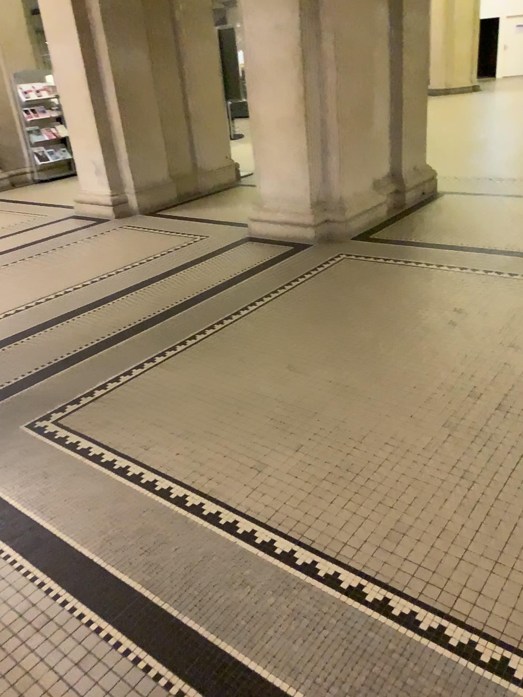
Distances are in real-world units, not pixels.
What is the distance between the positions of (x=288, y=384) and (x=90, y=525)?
112cm

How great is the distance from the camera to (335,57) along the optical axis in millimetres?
4465

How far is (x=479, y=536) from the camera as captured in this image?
5.75 ft

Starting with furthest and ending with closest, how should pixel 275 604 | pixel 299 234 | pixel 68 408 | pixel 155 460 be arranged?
pixel 299 234
pixel 68 408
pixel 155 460
pixel 275 604

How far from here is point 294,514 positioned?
1.92 m

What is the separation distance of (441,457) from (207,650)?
1.08 m

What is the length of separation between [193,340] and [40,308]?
4.43ft

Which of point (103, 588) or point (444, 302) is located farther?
point (444, 302)

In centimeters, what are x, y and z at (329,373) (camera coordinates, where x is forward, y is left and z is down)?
(277, -33, 15)

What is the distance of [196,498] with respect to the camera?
2.05 metres

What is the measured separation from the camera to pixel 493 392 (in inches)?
97.2

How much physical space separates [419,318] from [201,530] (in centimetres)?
187

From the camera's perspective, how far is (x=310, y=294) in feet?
12.3

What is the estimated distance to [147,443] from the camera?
238 centimetres

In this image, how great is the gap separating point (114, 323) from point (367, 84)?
293 cm

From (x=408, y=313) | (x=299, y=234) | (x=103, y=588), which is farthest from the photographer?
(x=299, y=234)

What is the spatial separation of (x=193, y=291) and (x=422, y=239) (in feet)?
6.18

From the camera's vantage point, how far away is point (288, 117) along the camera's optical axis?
15.0 feet

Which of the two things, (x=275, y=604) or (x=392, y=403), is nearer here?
(x=275, y=604)

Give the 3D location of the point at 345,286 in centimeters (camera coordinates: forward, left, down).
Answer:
(381, -56, -36)

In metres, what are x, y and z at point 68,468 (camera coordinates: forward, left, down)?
(2.28, 0.76, 0.50)

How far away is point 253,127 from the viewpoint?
15.9 ft

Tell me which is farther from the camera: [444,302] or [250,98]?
[250,98]
